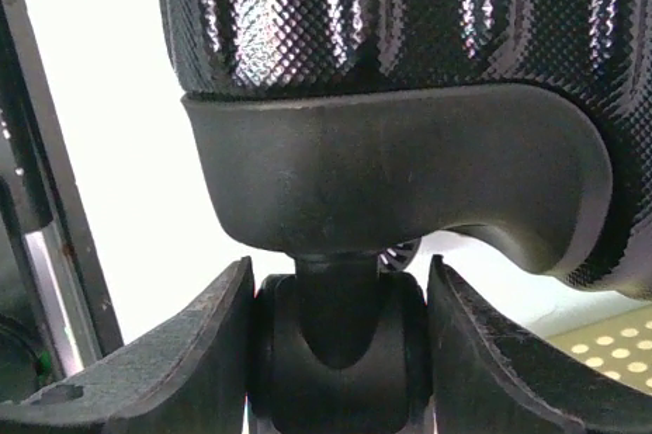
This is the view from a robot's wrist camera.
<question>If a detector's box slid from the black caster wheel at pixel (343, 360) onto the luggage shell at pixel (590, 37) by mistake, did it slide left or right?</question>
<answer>Right.</answer>
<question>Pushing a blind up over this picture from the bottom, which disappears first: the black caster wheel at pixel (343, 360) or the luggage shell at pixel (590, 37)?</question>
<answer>The black caster wheel.</answer>
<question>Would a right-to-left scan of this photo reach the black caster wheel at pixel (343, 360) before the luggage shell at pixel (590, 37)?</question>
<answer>No.</answer>
